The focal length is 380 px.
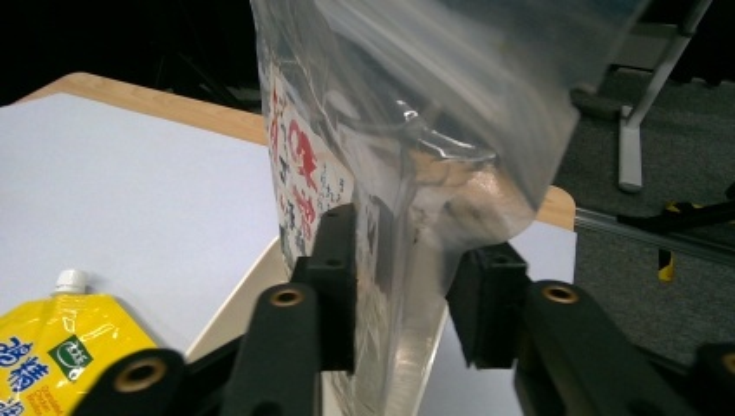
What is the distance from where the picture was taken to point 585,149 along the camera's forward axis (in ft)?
4.776

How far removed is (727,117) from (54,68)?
254.4cm

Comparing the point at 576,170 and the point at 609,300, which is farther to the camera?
the point at 576,170

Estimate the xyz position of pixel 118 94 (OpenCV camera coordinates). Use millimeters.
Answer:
(-380, -174, 572)

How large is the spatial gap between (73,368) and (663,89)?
2.239 meters

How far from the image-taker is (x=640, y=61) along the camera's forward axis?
135.4 cm

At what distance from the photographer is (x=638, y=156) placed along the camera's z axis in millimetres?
1371

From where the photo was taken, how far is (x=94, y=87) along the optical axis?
0.593m

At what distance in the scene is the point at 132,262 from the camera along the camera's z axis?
1.136 ft

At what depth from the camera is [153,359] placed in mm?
56

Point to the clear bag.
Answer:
(390, 156)

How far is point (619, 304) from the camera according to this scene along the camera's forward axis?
101.7cm

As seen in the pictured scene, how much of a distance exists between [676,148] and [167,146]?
5.754ft

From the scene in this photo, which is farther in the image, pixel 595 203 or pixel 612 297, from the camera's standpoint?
pixel 595 203

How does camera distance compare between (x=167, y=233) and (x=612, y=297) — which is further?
(x=612, y=297)

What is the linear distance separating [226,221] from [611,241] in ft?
3.924

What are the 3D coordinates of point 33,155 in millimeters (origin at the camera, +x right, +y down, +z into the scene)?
(-406, -65, 456)

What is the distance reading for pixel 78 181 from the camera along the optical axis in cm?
42.3
